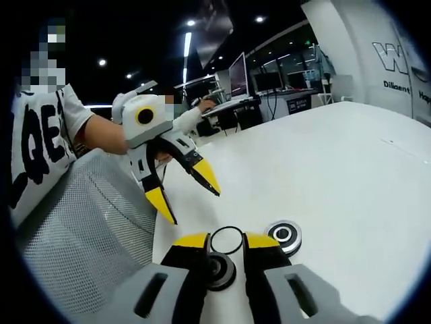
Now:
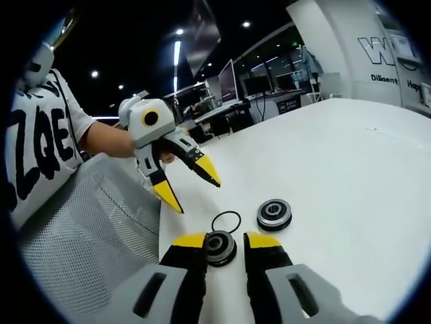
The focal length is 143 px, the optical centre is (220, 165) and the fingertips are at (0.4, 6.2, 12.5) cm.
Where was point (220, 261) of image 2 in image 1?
[219, 286]
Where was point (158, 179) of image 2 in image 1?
[151, 185]
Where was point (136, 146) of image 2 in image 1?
[129, 146]
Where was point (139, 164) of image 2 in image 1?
[132, 166]
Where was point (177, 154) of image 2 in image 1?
[174, 156]
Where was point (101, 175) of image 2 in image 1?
[95, 173]
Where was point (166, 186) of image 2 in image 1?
[158, 194]
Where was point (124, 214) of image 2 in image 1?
[120, 214]
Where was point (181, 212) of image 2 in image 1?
[174, 224]
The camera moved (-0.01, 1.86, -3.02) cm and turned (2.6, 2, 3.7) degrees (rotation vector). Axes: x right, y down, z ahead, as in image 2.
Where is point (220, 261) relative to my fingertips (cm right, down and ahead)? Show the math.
Match in image 1: (219, 286)
Lens distortion: too large to triangulate
Depth by eye ≈ 12.6 cm
Right of the camera ≈ 0.0 cm
Down from the camera ≈ 10.0 cm
From the fingertips = (right, down, depth) - fingertips = (0.0, 10.0, 12.6) - (0.4, 6.2, 12.5) = (-0.4, 3.8, 0.1) cm
Would closing now pinch that exact spot? no
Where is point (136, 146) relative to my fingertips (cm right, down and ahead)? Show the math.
Match in image 1: (129, 146)
Lens distortion: large, but it has little effect on this depth
With the camera's turn undone = (129, 146) rotated by (-2.6, -2, -3.7) degrees = (121, 158)
Shift in x = 121 - 136 = -15 px
Pixels from centre = 121 - 220 = -99 px
Depth = (focal length × move right - pixels from centre × move ahead) / shift = (143 × (-0.01) - (-99) × (-3.02)) / (-15) = (-1.43 - 298.98) / (-15) = -300.41 / (-15) = 20.0 cm
Right of the camera ≈ -13.6 cm
Down from the camera ≈ -3.2 cm
From the fingertips = (right, down, depth) - fingertips = (-13.6, -3.2, 20.0) - (0.4, 6.2, 12.5) = (-14.0, -9.4, 7.5) cm
Would closing now pinch that exact spot? no
